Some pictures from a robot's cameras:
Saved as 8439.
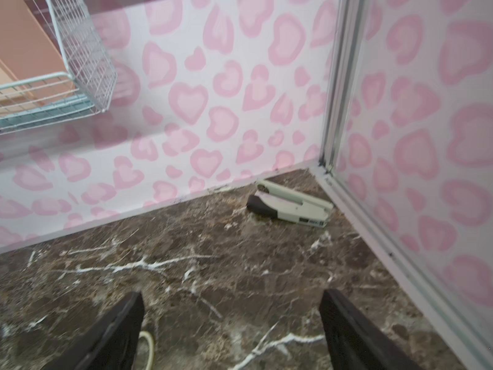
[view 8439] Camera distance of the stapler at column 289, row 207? Maybe 38.9 cm.
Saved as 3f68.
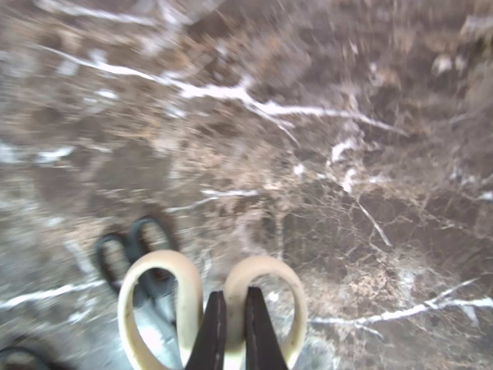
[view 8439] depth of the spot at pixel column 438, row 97 I'd say 30.1 cm.
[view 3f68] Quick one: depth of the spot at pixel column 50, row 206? About 17.2 cm.
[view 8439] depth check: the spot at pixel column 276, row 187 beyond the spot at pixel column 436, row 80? Yes
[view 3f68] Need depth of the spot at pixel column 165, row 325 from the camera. About 17.5 cm from the camera.
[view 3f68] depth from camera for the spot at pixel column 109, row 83 Roughly 17.4 cm from the viewpoint.
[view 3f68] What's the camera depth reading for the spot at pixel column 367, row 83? The camera is 18.8 cm from the spot at pixel column 367, row 83.
